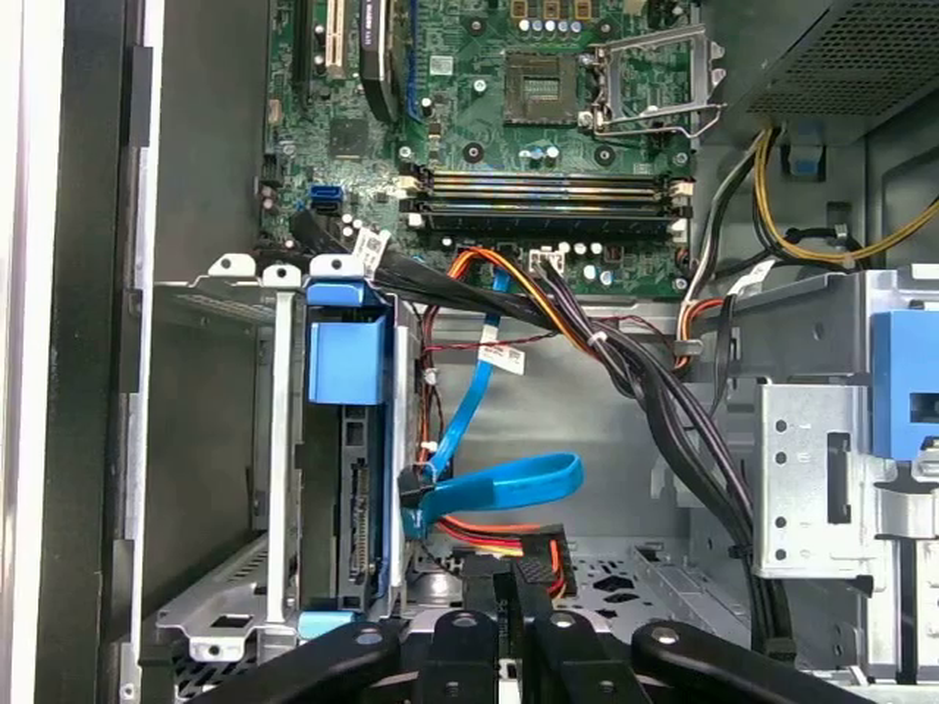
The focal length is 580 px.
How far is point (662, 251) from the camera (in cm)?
33.0
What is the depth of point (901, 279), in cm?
18.2
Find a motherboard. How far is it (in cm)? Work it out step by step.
Position in the image: (437, 125)
Opposite edges: (265, 145), (692, 149)
Span in pixels = √((692 - 265)² + (149 - 145)²) = 427 px
Physical span ≈ 24.3 cm
Depth = focal length · physical span / span in pixels = 580 · 24.3 / 427 = 33.0 cm
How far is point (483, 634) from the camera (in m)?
0.109
